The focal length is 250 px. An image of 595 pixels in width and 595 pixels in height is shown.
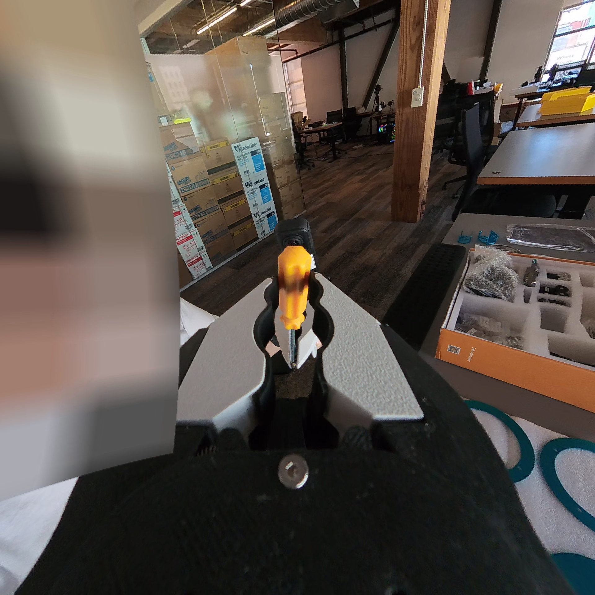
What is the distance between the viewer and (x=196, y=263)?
246.8 centimetres

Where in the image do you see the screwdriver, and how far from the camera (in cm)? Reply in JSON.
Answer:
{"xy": [291, 289], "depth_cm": 13.9}

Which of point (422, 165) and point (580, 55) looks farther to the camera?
point (580, 55)

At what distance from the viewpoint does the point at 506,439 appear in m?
0.378

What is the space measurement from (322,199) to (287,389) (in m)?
3.361

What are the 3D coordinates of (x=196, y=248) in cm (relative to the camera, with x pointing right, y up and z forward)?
(-98.9, 47.9, 243.4)

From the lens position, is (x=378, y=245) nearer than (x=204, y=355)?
No

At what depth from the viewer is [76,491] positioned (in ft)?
0.168

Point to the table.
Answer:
(434,341)

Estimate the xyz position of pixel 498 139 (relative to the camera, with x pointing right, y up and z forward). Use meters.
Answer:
(2.699, 2.113, 3.348)

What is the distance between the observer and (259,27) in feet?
7.913

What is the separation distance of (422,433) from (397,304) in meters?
0.631

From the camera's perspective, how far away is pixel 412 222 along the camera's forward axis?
2.696m

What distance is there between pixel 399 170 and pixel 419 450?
2.910 meters

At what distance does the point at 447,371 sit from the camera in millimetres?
487

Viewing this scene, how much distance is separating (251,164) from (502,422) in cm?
294.5

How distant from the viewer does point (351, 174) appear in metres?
4.930

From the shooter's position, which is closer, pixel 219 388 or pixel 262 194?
pixel 219 388

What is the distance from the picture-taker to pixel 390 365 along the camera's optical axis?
0.256 feet
